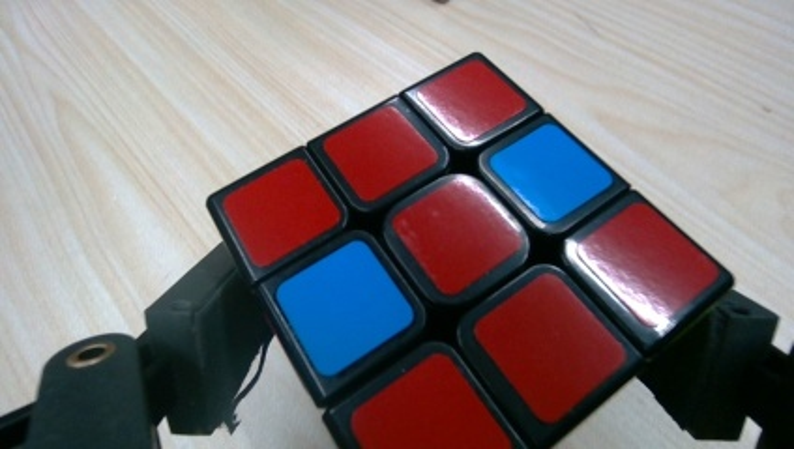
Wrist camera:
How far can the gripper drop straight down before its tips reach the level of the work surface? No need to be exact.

4 centimeters

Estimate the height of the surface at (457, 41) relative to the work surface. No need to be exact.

0 centimeters

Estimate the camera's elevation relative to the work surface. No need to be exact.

14 centimeters

